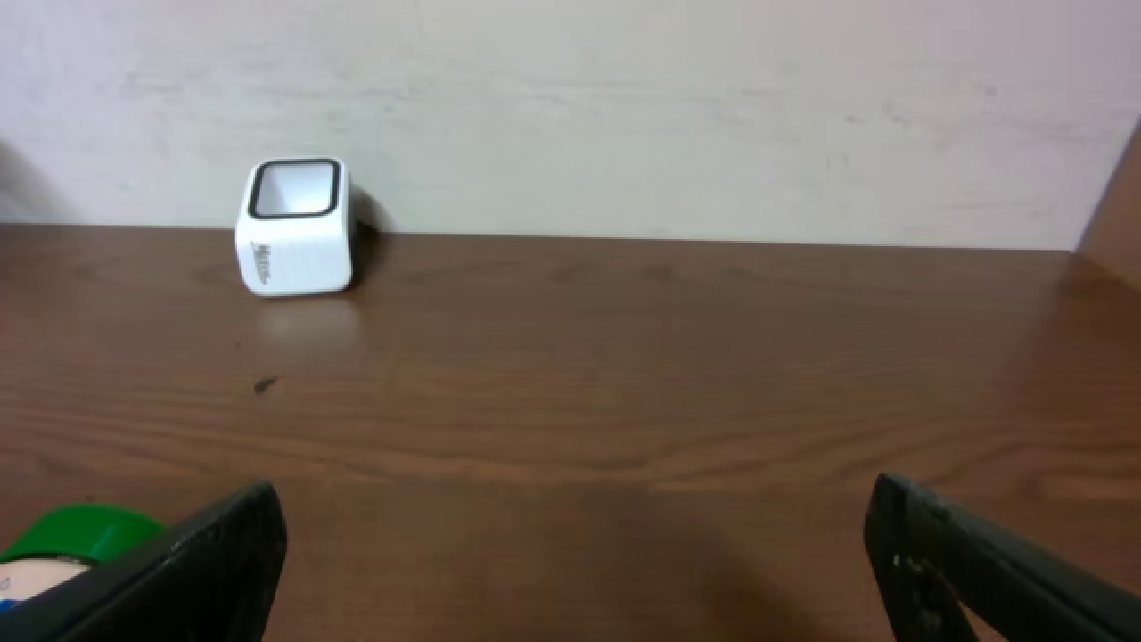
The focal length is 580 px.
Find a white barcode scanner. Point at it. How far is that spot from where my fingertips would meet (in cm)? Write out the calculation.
Where the fingertips would meet: pixel (564, 531), depth ≈ 9.5 cm
White barcode scanner: pixel (295, 216), depth ≈ 47.5 cm
Ahead = object depth - fingertip depth = 47.5 - 9.5 = 38.0 cm
Right of the fingertips ≈ -22.3 cm
Down from the fingertips ≈ -11.9 cm
Distance = √(ahead² + right² + down²) = √(38.0² + (-22.3)² + (-11.9)²) = 45.6 cm
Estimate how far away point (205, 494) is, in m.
0.307
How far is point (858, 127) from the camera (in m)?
0.553
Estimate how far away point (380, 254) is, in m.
0.568
